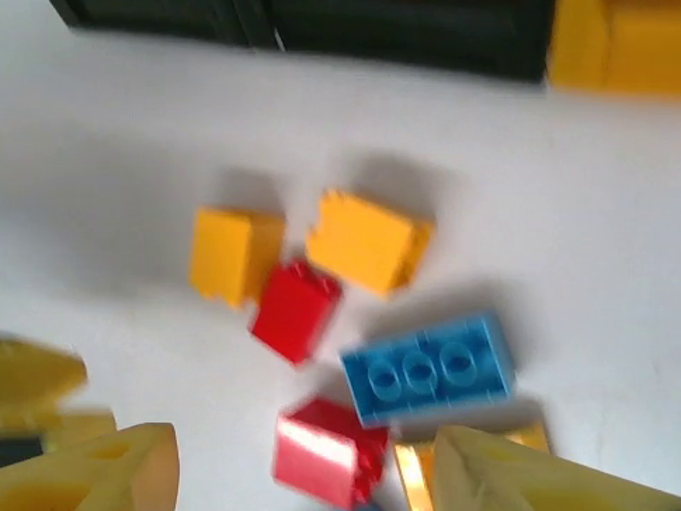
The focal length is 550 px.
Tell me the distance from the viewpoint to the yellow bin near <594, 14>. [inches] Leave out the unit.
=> 6.4
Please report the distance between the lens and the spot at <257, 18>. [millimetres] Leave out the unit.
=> 218
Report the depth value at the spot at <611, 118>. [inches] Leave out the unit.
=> 8.2
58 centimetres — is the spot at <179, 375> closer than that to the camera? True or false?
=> True.
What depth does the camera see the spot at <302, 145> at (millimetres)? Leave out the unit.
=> 264
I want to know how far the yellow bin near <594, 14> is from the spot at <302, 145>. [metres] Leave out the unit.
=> 0.137
